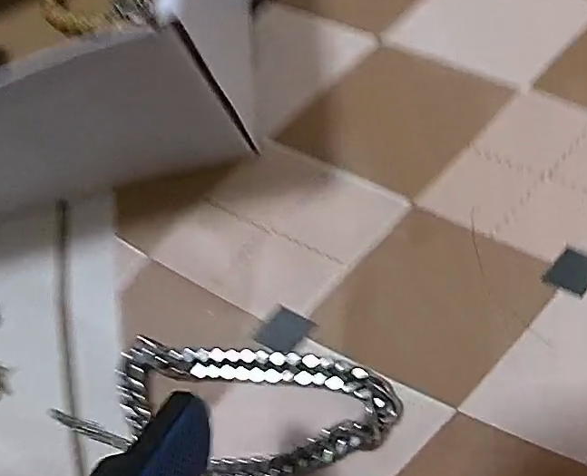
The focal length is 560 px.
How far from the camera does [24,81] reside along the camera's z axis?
0.12 m

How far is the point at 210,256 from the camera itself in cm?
17.1

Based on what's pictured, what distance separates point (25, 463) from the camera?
16.7 cm

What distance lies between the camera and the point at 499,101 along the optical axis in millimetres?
162

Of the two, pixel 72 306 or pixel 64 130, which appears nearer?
pixel 64 130

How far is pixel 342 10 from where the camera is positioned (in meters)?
0.19

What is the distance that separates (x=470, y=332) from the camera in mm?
145

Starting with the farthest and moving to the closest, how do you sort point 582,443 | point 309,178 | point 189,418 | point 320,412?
point 309,178 > point 320,412 > point 582,443 > point 189,418

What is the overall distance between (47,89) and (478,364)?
5.20 inches

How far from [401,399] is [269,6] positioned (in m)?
0.14

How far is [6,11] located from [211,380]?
0.665ft

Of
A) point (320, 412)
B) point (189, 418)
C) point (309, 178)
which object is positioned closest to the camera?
point (189, 418)

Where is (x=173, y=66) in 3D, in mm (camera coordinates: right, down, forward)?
(-29, -39, 126)

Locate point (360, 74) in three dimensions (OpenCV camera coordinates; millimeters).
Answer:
(21, -53, 177)

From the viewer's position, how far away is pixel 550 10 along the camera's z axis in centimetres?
16.7

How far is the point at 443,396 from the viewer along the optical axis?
14.2cm

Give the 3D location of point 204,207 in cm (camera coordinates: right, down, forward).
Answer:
(-2.8, -1.0, 17.6)

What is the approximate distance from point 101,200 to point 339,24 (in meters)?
0.10

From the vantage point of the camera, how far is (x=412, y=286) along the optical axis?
15.3cm

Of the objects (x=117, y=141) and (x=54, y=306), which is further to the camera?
(x=54, y=306)

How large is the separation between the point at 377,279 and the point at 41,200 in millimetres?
122

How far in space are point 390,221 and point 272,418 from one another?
66 mm

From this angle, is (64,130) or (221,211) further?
(221,211)
